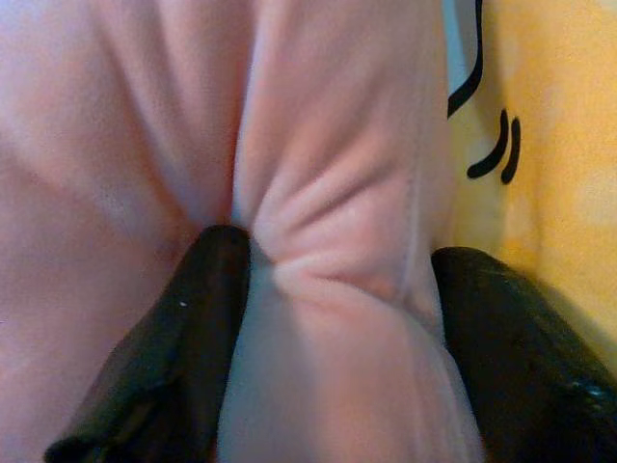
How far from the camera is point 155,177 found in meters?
0.084

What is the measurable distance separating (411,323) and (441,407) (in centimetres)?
1.6

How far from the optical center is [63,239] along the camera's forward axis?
0.077 m

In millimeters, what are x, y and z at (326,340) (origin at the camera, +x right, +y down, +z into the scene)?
(4, 22, 77)

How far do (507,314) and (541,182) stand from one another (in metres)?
0.039

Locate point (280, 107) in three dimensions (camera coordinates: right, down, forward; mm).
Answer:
(-5, -23, 76)

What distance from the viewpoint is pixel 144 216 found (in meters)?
0.085

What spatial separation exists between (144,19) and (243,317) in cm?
6.1

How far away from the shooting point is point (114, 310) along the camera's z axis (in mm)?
83

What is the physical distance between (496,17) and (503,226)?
0.057 meters

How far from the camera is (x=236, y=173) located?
85 millimetres

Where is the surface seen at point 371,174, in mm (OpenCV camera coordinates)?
(13, -11, 80)

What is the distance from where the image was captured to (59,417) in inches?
2.89

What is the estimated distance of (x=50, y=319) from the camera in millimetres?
76

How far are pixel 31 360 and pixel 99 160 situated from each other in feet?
0.131

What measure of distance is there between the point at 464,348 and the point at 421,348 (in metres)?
0.010

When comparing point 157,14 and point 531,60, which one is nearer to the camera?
point 157,14

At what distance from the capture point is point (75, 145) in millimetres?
74

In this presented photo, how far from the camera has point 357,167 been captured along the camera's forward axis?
7.9 cm

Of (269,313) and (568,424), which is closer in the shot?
(568,424)
